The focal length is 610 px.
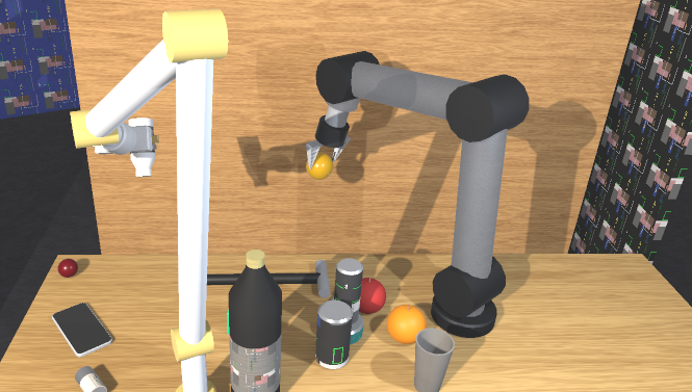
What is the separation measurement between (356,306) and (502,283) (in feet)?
1.040

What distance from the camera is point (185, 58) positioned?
643 millimetres

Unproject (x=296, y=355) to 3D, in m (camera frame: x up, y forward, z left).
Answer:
(-0.315, 1.209, 0.099)

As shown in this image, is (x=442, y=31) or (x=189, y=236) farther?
(x=442, y=31)

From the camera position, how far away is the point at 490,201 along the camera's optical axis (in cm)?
117.8

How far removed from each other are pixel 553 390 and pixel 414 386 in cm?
26.5

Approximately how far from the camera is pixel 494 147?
1.128m

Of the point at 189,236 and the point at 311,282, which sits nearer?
the point at 189,236

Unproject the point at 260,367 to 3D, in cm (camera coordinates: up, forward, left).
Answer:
(-28.7, 102.1, 14.3)

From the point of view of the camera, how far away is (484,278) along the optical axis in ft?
4.125

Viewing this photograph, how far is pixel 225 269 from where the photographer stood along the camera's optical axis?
1.433 metres

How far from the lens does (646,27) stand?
190.3 cm

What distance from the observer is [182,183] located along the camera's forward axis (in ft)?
2.516

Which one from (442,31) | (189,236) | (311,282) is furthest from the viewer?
(442,31)

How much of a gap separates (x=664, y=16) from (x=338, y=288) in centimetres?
134.5

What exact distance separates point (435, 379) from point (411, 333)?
121 millimetres

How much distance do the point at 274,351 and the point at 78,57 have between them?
3.283 feet

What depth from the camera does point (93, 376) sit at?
1079 mm

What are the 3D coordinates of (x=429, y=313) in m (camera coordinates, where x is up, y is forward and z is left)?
(-0.258, 1.349, -0.182)

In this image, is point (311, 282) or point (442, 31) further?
point (442, 31)

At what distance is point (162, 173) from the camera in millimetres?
1742

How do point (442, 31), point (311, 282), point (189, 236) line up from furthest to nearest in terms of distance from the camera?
point (442, 31) → point (311, 282) → point (189, 236)

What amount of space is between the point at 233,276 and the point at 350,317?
35.5 centimetres
